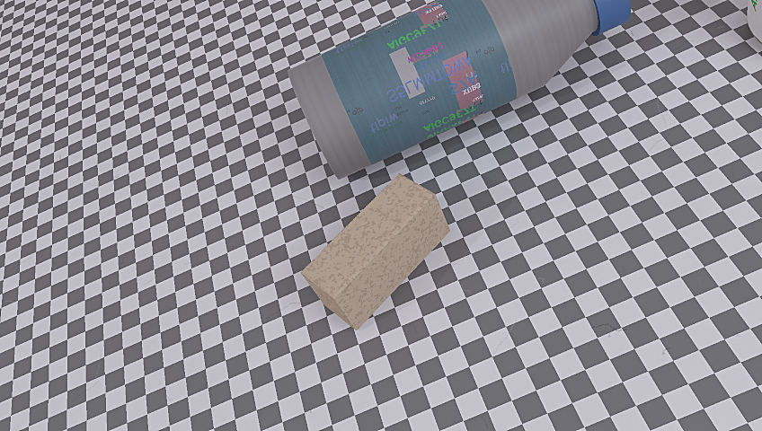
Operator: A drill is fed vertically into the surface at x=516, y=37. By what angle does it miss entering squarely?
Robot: Approximately 53°.
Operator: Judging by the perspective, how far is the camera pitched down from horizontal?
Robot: Approximately 49°.
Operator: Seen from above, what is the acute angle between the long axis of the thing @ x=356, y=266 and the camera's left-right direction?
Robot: Approximately 45°.
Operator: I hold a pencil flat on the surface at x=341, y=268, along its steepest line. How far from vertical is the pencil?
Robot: Approximately 90°.
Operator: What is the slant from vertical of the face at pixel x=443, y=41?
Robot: Approximately 60°.
